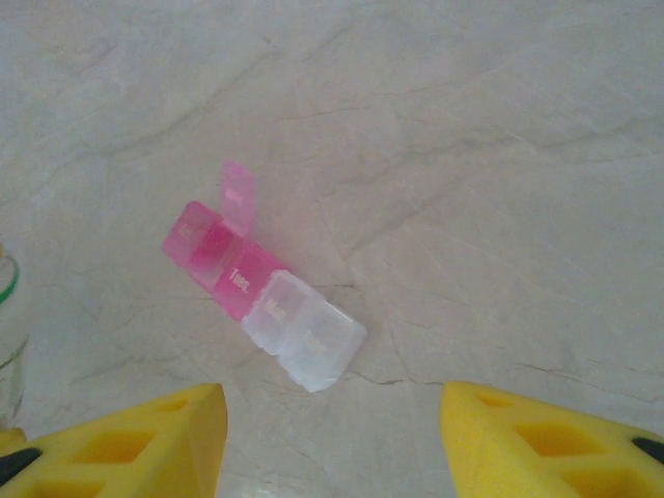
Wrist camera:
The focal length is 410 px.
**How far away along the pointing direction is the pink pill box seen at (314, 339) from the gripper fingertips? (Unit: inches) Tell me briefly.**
3.6 inches more.

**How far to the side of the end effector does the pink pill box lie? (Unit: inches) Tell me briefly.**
It's 0.3 inches to the left.

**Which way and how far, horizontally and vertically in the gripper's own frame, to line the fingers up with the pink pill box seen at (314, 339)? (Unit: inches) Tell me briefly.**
Go 0.3 inches to the left and 2.2 inches down.

